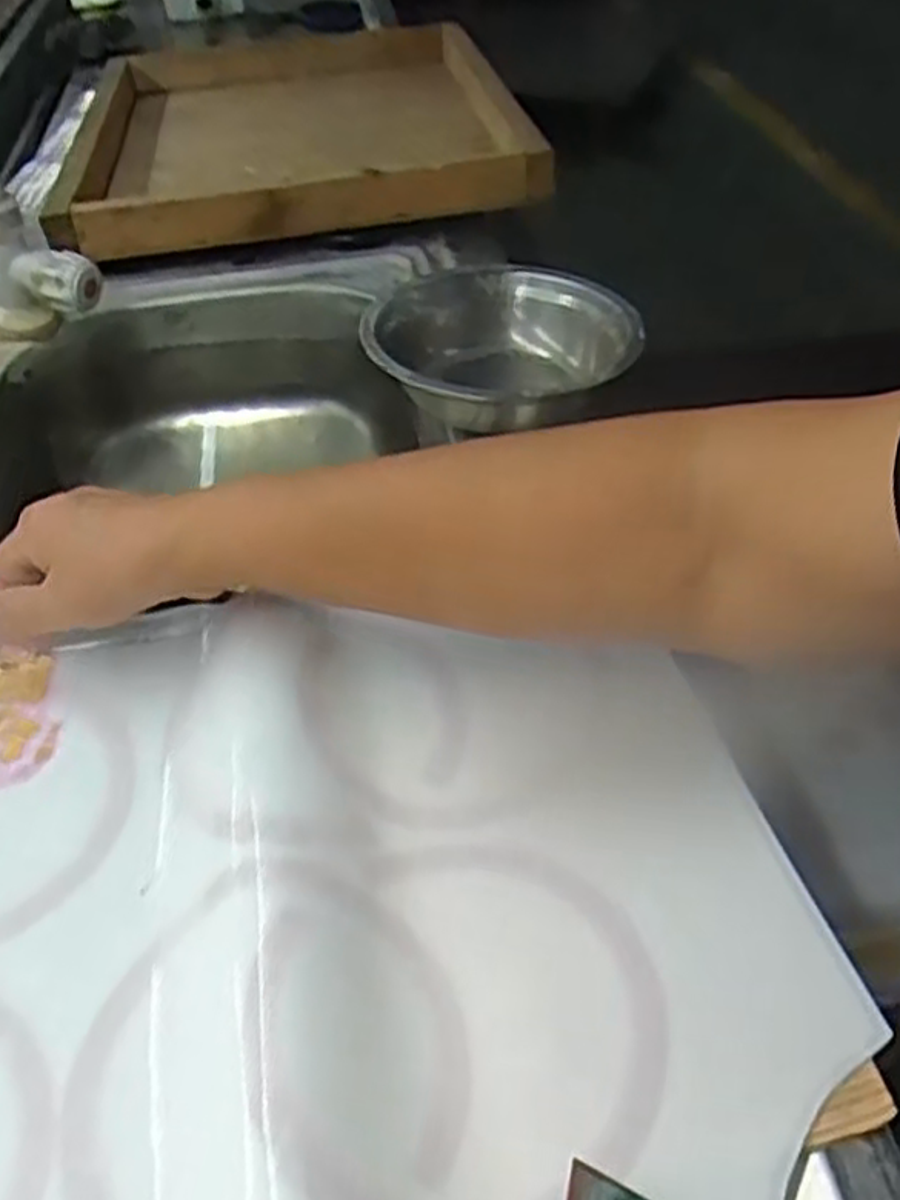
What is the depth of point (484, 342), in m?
0.583
